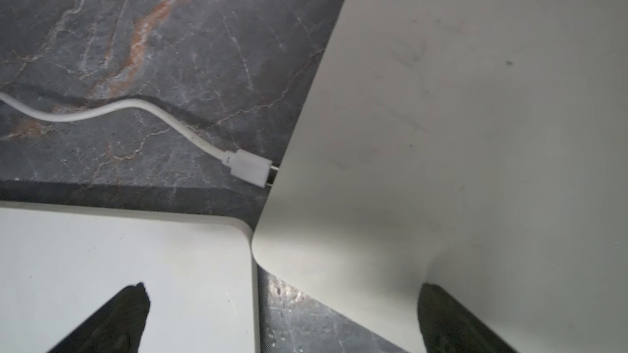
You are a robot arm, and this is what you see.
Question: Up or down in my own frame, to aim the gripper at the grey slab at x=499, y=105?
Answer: up

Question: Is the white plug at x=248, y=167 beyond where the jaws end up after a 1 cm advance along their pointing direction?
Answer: yes

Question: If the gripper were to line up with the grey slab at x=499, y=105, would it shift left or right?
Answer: right

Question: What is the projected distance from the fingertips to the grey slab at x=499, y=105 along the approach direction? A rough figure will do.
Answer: approx. 2 cm

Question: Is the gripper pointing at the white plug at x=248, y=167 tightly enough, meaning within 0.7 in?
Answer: no

